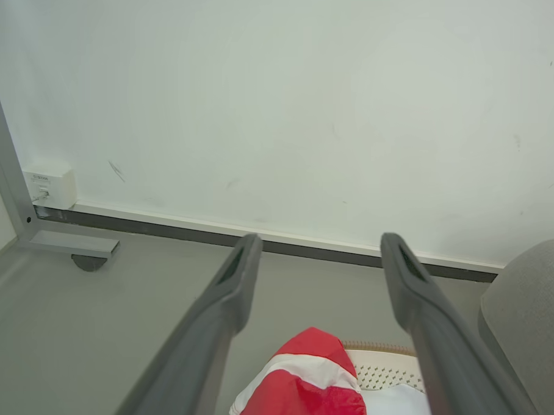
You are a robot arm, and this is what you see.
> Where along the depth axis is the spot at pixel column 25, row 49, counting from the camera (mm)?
623
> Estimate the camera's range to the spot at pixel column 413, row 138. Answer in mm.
647
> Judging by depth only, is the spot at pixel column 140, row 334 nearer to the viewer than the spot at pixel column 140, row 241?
yes
